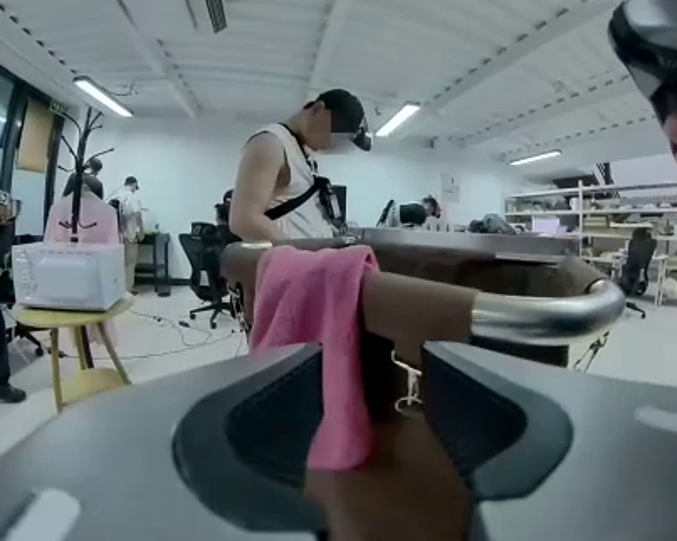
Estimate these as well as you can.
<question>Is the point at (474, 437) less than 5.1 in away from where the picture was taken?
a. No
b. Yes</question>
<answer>b</answer>
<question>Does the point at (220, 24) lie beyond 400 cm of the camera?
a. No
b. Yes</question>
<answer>a</answer>
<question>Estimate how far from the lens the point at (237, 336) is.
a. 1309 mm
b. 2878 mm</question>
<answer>b</answer>
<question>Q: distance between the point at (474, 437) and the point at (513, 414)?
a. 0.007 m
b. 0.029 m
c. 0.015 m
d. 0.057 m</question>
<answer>b</answer>
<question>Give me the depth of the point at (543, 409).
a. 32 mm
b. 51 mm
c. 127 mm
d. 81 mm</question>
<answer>b</answer>
